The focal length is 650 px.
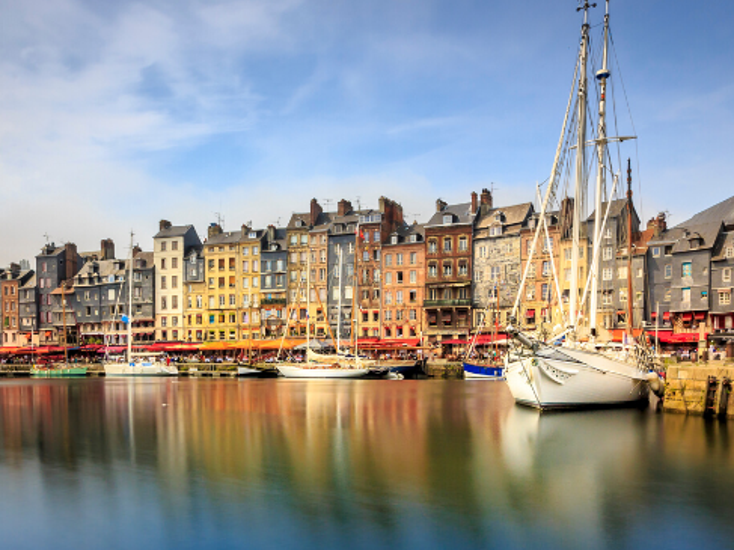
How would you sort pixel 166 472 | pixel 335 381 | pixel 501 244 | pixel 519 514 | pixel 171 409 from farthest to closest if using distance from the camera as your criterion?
pixel 501 244, pixel 335 381, pixel 171 409, pixel 166 472, pixel 519 514

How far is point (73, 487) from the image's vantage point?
16.8 meters

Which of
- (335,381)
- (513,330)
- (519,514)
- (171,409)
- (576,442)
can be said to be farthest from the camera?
(335,381)

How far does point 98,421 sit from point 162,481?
48.9ft

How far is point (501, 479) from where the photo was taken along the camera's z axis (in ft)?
57.6

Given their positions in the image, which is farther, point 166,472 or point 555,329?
point 555,329

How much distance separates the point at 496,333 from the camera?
65441mm

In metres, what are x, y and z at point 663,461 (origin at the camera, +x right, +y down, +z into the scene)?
(8.85, 5.59, 19.80)

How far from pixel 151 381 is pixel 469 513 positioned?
51.9 m

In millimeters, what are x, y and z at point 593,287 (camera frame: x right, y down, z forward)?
(11592, 639, 34117)

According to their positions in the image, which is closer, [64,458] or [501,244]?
[64,458]

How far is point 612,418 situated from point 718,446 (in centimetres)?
738

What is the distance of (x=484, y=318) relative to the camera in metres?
70.3

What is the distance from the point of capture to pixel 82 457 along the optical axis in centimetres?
2100

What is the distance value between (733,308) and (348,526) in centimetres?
5369

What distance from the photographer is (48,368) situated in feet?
247

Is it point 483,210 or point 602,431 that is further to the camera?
point 483,210

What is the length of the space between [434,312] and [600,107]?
40.2 m

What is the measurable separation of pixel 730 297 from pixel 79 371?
220 ft

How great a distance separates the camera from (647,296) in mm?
62393

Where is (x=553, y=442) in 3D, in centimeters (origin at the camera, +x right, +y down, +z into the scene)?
(651, 585, 2296)

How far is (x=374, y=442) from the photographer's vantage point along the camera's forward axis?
2314 centimetres

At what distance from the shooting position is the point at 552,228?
2614 inches
